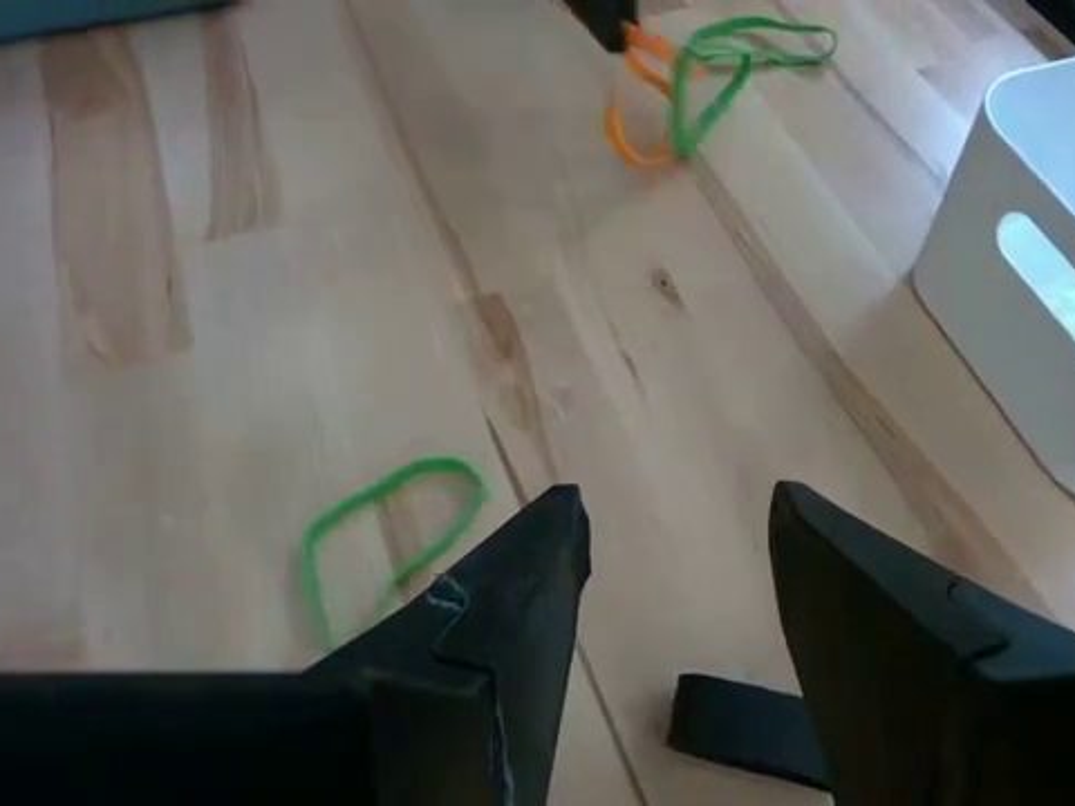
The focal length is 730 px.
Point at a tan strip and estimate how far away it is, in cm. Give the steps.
Position in the image: (119, 272)
Opposite edges: (55, 207), (163, 190)
Size in pixels = sqrt((163 - 55)^2 + (207 - 190)^2) = 109 px
Actual size ≈ 4.1 cm
Distance = focal length * actual size / size in pixels = 730 * 4.1 / 109 = 27.5 cm
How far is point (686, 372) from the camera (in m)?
0.268
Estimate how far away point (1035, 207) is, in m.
0.218
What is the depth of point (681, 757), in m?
0.203
